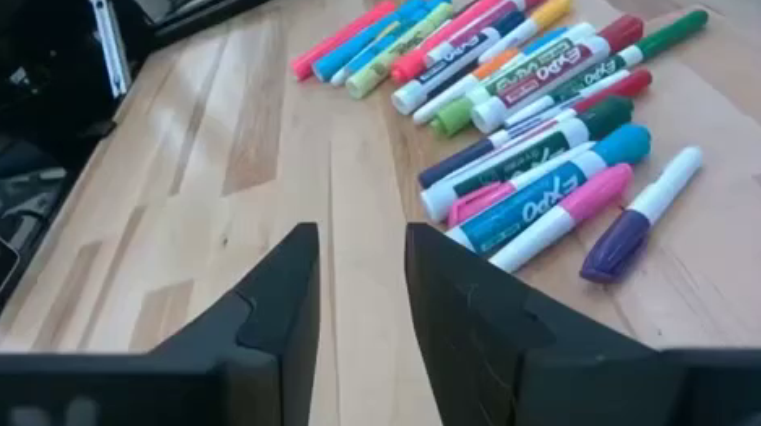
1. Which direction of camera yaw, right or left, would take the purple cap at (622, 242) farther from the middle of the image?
left
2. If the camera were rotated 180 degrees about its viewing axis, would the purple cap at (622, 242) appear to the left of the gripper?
yes
